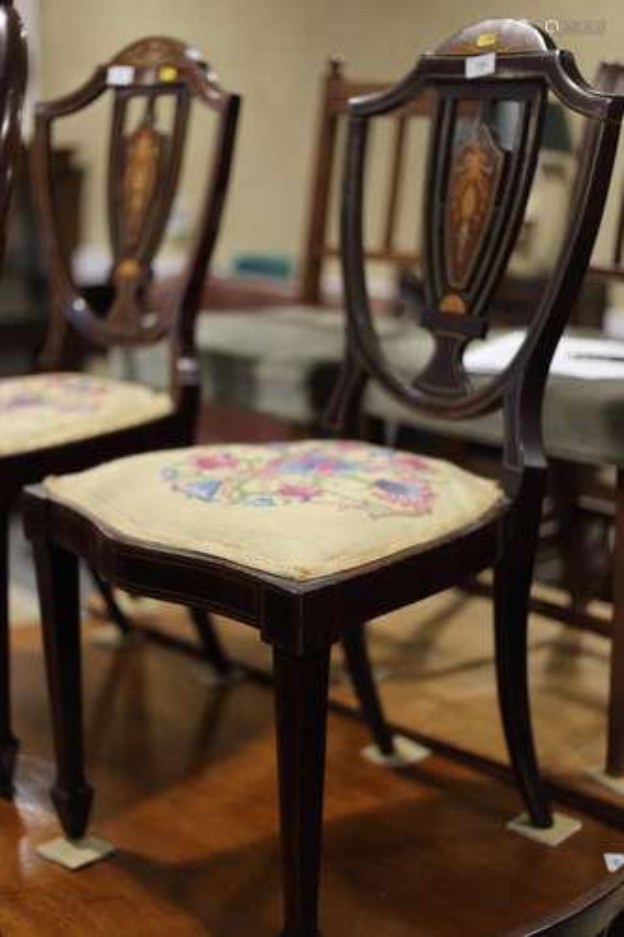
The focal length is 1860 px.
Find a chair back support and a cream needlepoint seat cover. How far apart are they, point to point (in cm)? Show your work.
Chair back support: at (137, 195), depth ≈ 279.2 cm
Cream needlepoint seat cover: at (282, 501), depth ≈ 217.3 cm
Offset in the image plane ≈ 50.1 cm
Depth offset = 279.2 - 217.3 = 61.9 cm
Distance = √(offset in the image plane² + depth offset²) = √(50.1² + 61.9²) = 79.6 cm
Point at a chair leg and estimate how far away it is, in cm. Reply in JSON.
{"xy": [64, 683], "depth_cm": 231.3}
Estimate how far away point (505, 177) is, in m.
2.330
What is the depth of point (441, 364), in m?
2.438
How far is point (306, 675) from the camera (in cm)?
201.7
